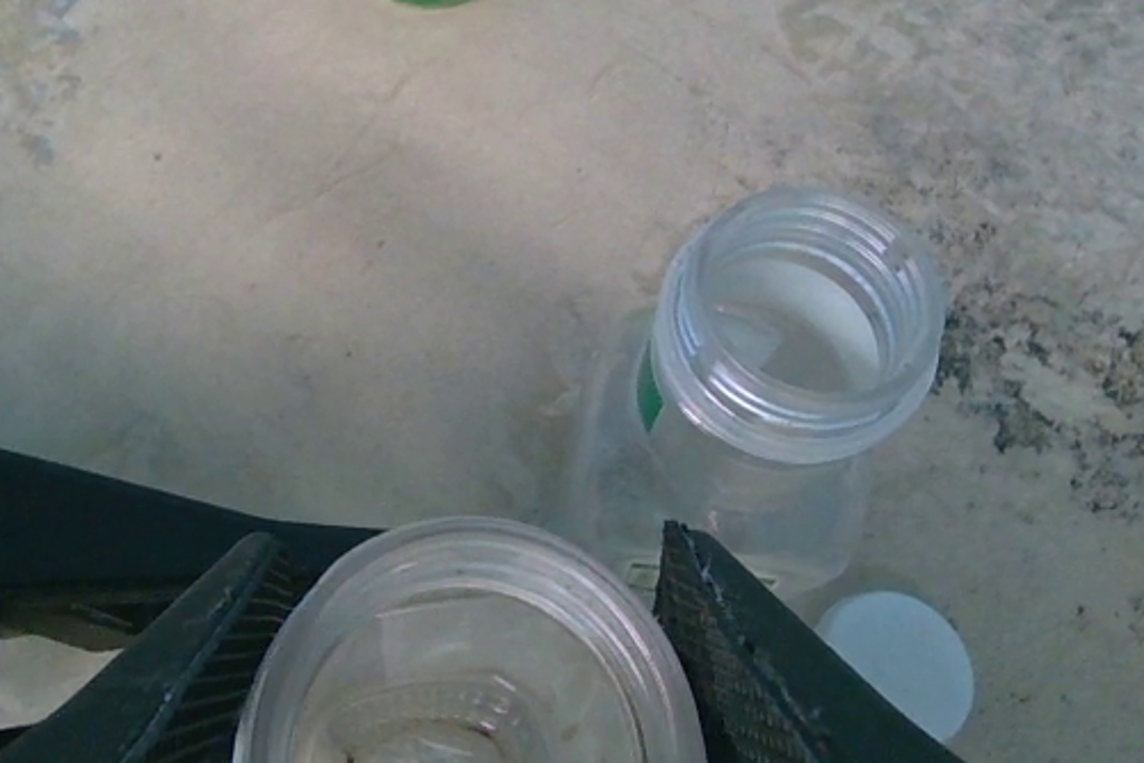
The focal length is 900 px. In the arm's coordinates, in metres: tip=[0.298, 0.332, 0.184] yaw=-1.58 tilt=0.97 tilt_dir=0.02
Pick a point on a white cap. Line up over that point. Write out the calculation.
White cap: at (898, 663)
Going straight down, the gripper lands at: (475, 580)
Offset right in the image ~ 0.105 m
Offset up in the image ~ 0.003 m
Image right, in the arm's axes = (cos(yaw), sin(yaw)) = (cos(-1.58), sin(-1.58)) = (-0.009, -1.000)
Image up, in the arm's axes = (-sin(yaw), cos(yaw)) = (1.000, -0.009)
Move = offset right * image right + offset up * image up = 0.105 * (-0.009, -1.000) + 0.003 * (1.000, -0.009) = (0.002, -0.105) m
Goal = tip + move = (0.298, 0.332) + (0.002, -0.105) = (0.300, 0.227) m
Length of the move = sqrt(0.002**2 + (-0.105)**2) = 0.105 m
Lined up to begin with (within 0.02 m)? 0.105 >= 0.02, so no
